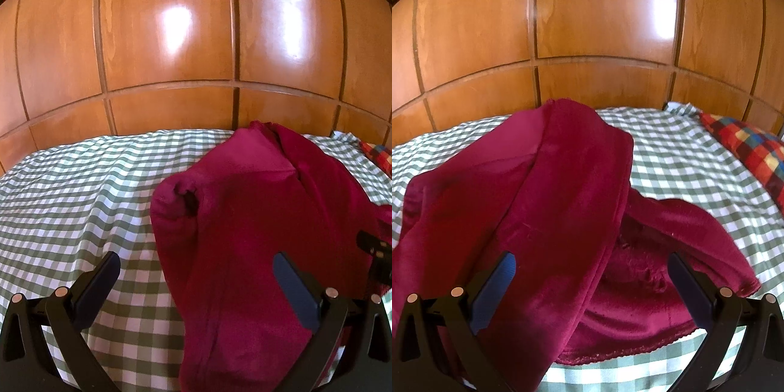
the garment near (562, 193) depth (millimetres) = 194
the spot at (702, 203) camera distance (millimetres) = 230
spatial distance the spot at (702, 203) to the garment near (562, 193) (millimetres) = 192
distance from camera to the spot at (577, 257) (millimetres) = 141
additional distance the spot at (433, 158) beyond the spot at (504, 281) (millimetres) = 218
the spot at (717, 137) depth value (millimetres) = 346
